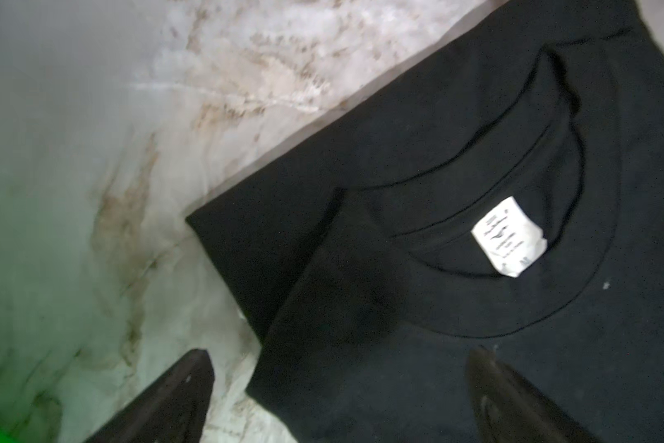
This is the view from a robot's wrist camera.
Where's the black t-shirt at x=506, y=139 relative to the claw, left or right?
Confirmed: right.
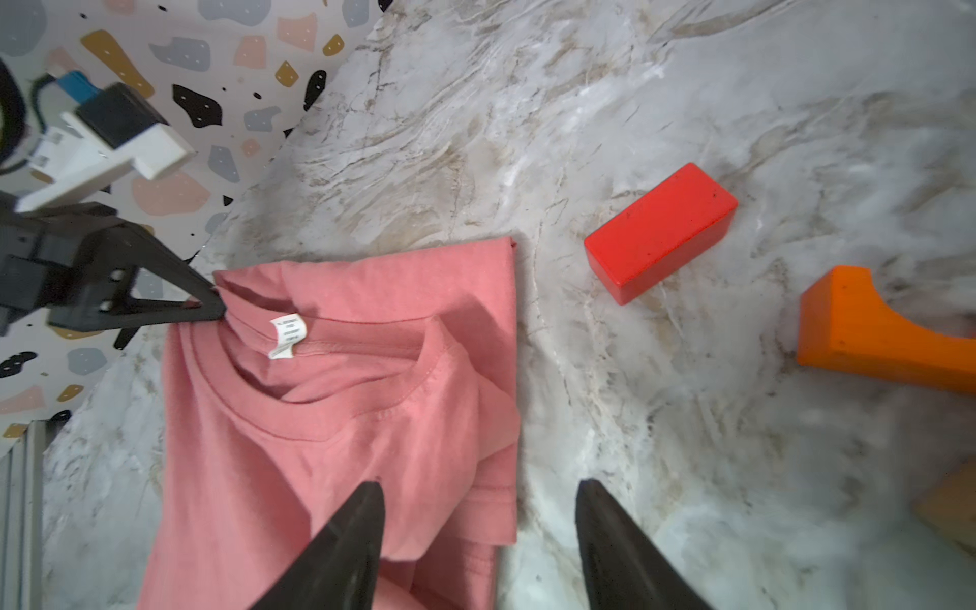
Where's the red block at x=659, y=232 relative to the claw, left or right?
Confirmed: right.
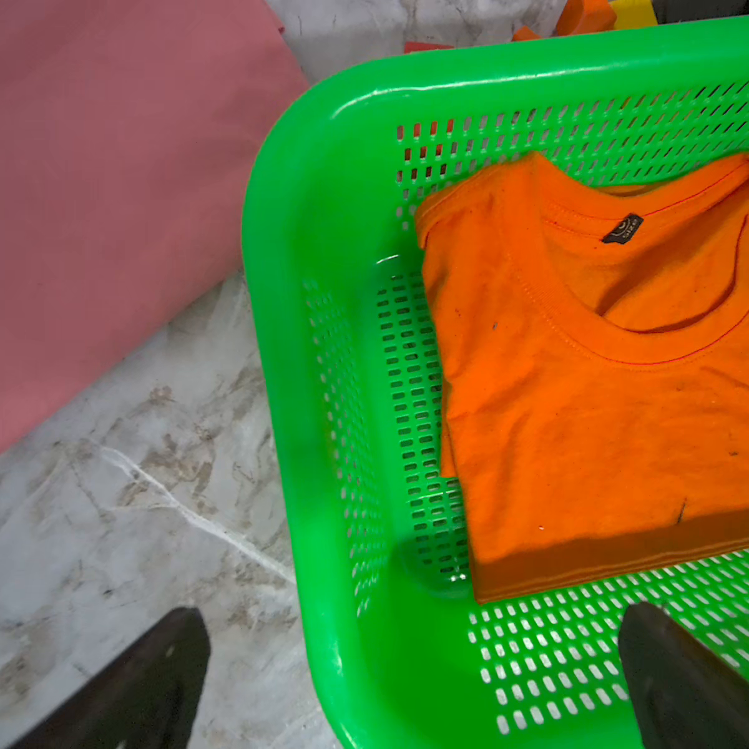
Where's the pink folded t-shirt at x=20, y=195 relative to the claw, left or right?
Confirmed: left.
